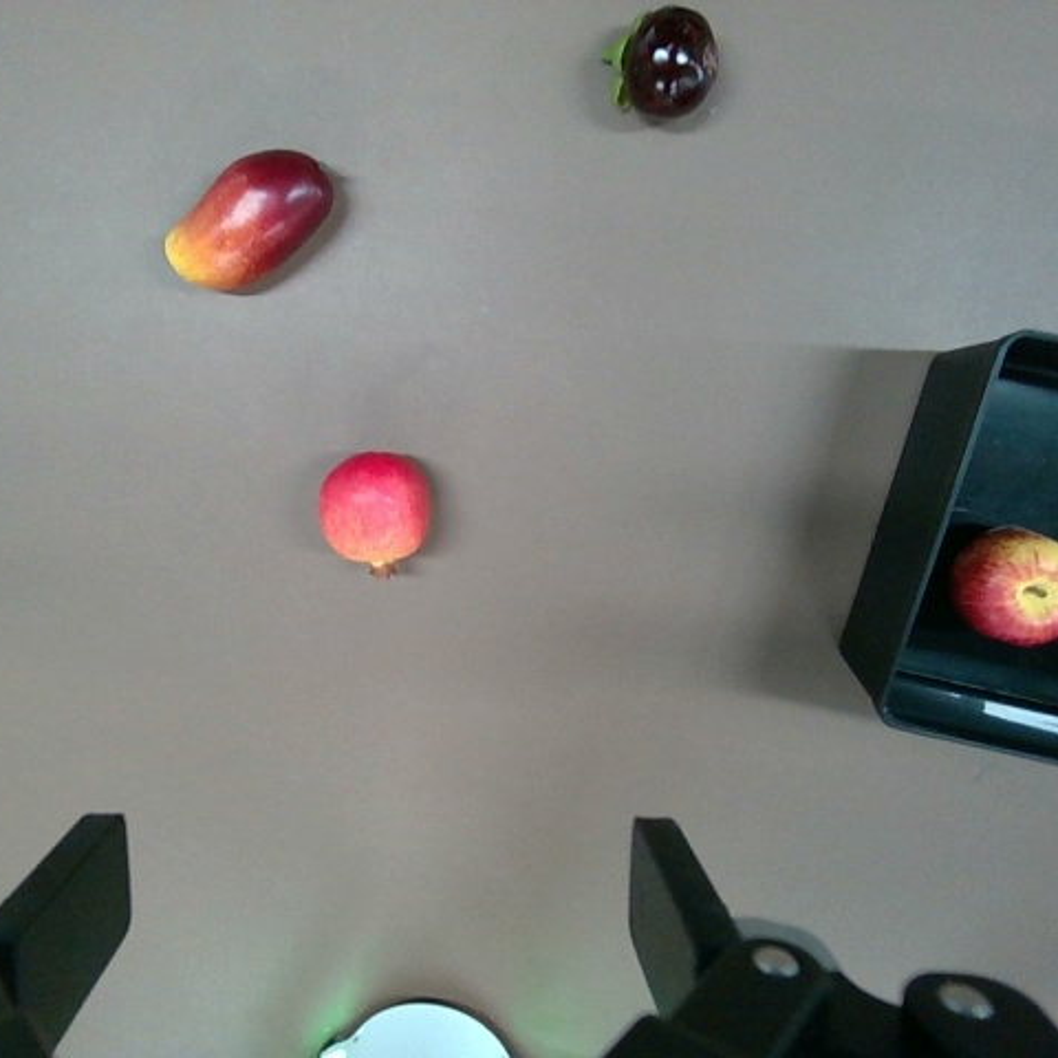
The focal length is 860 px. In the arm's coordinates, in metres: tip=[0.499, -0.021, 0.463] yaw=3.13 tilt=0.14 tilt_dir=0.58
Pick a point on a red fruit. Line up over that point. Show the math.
Red fruit: at (373, 501)
Where the gripper would land: (495, 515)
Error right in the picture ≈ -0.077 m
Error up in the picture ≈ 0.018 m
Picture right, in the arm's axes = (cos(yaw), sin(yaw)) = (cos(3.13), sin(3.13)) = (-1.000, 0.012)
Picture up, in the arm's axes = (-sin(yaw), cos(yaw)) = (-0.012, -1.000)
Move = error right × picture right + error up × picture up = -0.077 × (-1.000, 0.012) + 0.018 × (-0.012, -1.000) = (0.077, -0.019) m
Goal = tip + move = (0.499, -0.021) + (0.077, -0.019) = (0.576, -0.040) m
Length of the move = √(0.077² + (-0.019)²) = 0.079 m
Lined up before moving (within 0.02 m)? 0.079 ≥ 0.02, so no
